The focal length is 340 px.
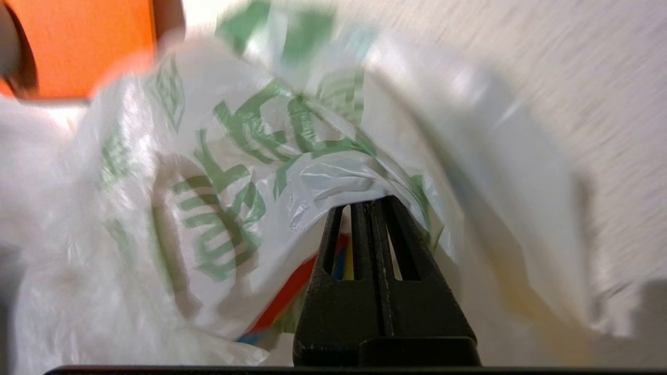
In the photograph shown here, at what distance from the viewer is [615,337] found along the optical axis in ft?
0.658

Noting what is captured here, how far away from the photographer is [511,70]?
0.621 ft

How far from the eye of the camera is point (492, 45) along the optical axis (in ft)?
0.625
